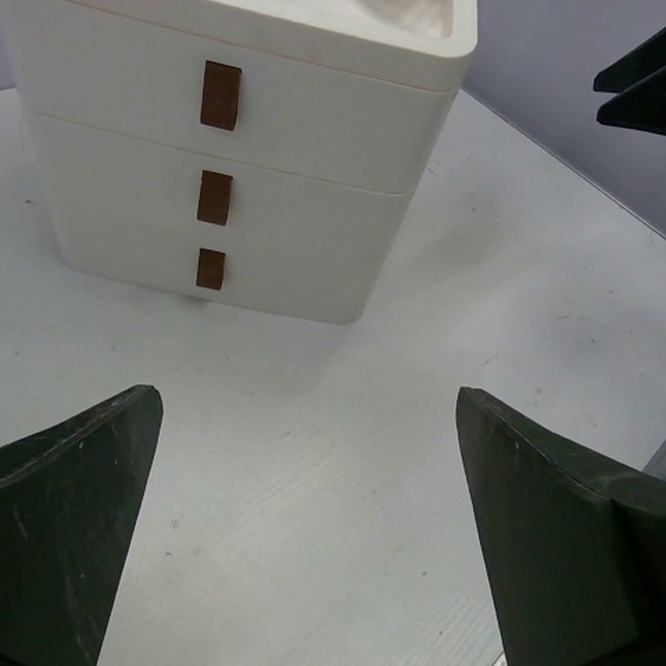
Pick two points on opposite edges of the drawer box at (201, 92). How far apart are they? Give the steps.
Physical size ~ 25.2 cm
Edge pixels: (8, 48), (431, 145)
Apparent size = sqrt((431 - 8)**2 + (145 - 48)**2) = 434 px
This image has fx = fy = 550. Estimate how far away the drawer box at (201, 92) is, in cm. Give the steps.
Depth = focal length * physical size / apparent size = 550 * 25.2 / 434 = 31.9 cm
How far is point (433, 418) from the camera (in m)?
0.45
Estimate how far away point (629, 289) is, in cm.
59.8
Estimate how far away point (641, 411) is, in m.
0.50
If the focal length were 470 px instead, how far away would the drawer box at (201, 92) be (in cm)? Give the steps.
Depth = focal length * physical size / apparent size = 470 * 25.2 / 434 = 27.3 cm
